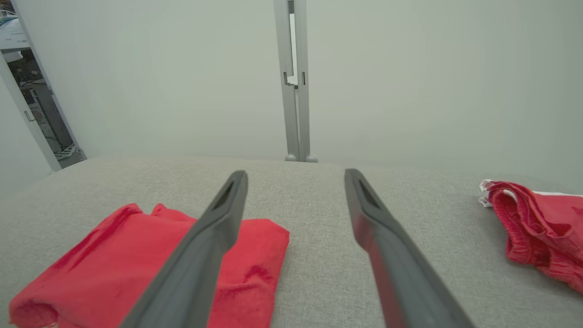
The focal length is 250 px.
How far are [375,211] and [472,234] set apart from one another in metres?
0.293

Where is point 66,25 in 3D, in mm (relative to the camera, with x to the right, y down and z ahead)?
(-791, -489, 799)

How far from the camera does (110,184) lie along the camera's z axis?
0.459m

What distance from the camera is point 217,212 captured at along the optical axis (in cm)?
8.5

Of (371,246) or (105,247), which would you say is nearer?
(371,246)

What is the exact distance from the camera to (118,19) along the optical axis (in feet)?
2.447

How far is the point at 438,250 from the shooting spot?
10.99 inches

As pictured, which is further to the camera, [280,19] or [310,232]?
[280,19]

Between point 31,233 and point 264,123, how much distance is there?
1.939 feet

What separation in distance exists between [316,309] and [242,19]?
2.313 ft

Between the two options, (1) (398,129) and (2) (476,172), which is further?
(1) (398,129)

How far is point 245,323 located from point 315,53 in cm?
63.5

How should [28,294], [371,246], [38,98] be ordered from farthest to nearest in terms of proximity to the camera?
1. [38,98]
2. [28,294]
3. [371,246]

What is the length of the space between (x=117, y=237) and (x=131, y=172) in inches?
11.36

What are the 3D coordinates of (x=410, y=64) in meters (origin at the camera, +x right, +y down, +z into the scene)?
(0.303, -0.253, 0.616)

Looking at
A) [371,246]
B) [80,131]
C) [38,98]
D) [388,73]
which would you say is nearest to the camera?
[371,246]

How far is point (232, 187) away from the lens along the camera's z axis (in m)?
0.098

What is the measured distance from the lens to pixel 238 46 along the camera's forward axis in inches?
27.45

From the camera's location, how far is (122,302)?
0.191 m

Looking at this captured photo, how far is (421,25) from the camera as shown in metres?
0.571

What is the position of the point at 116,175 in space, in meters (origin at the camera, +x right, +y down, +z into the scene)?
(-0.357, 0.025, 0.491)

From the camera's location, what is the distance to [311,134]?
0.773 m
